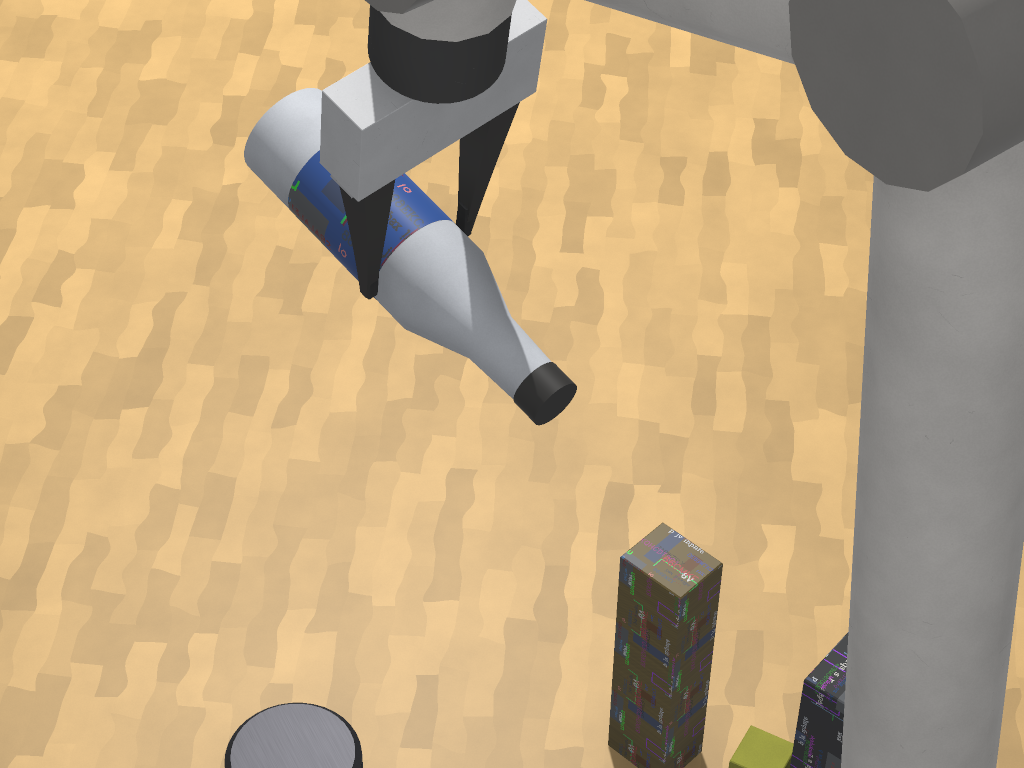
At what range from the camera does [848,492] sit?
5.234 feet

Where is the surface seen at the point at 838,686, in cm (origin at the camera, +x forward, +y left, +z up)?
(126.4, -18.4, -17.0)

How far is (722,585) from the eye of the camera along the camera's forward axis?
5.027 feet

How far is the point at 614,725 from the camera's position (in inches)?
55.73

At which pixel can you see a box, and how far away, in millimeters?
(663, 649), 1326 millimeters

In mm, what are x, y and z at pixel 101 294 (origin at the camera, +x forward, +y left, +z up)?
(1737, 318, 69)

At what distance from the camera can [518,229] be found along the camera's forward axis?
179.7cm

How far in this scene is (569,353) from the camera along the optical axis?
1.695 m

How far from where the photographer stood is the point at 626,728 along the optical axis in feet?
4.615

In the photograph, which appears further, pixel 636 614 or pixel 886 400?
pixel 636 614

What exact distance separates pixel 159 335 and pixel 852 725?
2.747 feet

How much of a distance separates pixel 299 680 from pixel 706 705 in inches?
10.65

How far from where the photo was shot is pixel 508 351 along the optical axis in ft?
3.888

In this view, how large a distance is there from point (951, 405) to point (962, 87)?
6.30 inches

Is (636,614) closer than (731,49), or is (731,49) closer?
(636,614)

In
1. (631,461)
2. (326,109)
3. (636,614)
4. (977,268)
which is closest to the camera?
(977,268)

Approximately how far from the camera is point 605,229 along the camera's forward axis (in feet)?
5.900

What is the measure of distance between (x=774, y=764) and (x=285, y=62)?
33.33 inches
